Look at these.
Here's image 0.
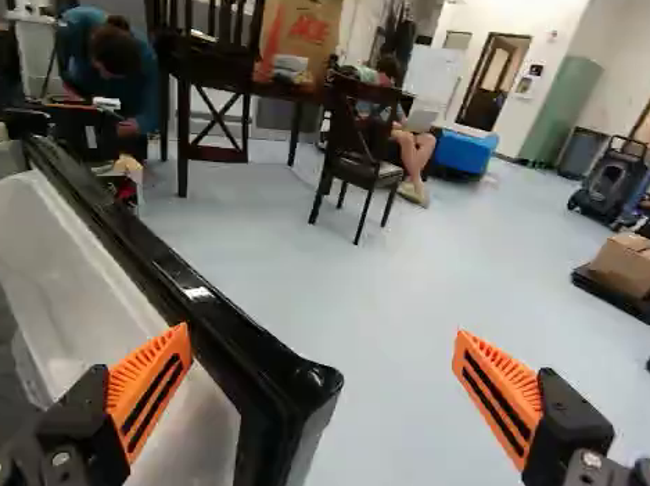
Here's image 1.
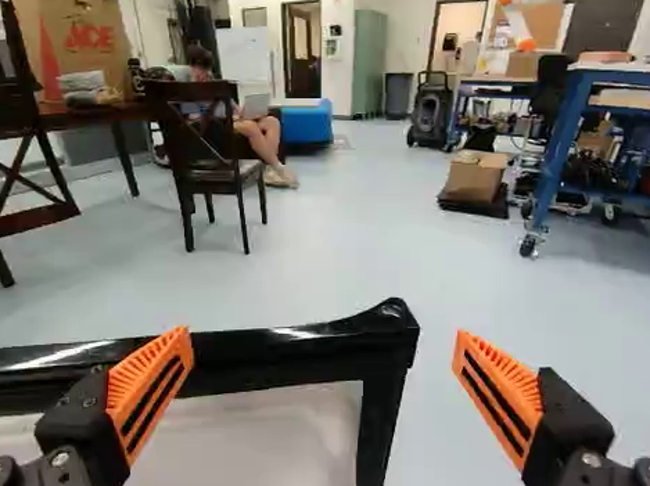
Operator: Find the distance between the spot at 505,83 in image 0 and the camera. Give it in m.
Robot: approximately 6.18 m
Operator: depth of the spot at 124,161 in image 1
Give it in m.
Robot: approximately 2.74 m
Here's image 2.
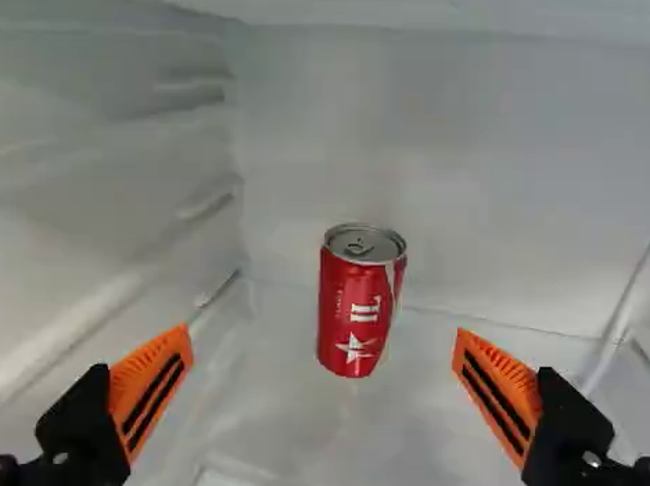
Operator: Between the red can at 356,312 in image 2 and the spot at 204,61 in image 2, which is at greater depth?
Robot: the spot at 204,61 in image 2
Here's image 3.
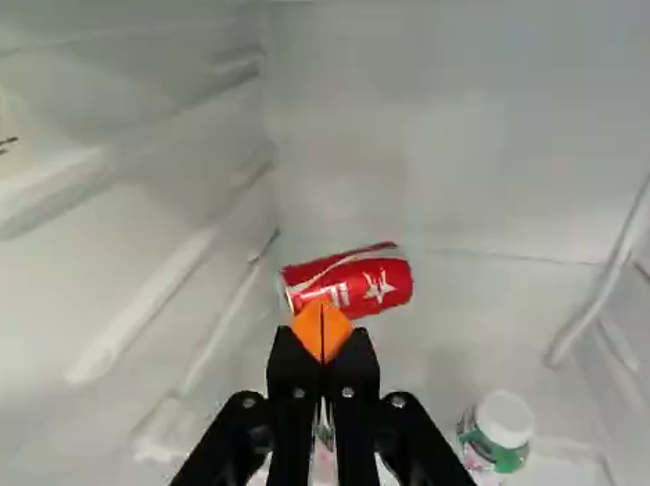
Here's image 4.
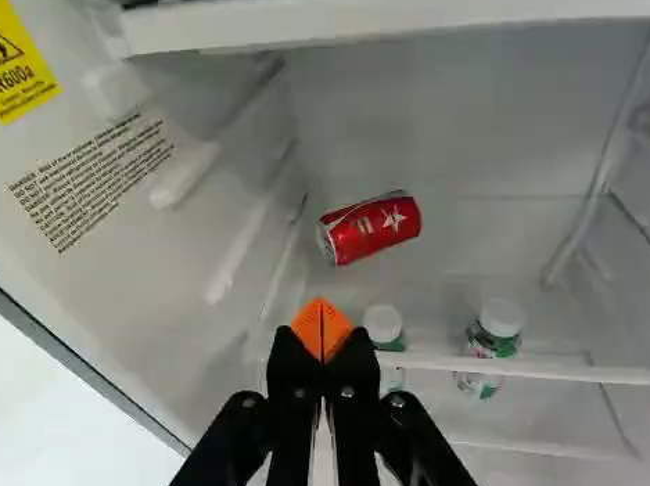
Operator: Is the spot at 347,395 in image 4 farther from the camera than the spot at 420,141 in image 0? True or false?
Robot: false
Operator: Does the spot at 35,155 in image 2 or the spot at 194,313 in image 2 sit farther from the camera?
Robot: the spot at 194,313 in image 2
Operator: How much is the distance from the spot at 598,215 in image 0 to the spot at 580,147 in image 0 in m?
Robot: approximately 2.68 m
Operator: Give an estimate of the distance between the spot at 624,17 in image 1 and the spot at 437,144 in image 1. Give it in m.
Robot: approximately 3.62 m
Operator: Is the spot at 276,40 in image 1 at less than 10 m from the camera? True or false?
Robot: true
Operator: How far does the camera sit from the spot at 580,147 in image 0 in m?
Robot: approximately 6.00 m
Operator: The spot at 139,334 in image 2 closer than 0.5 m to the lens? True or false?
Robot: true
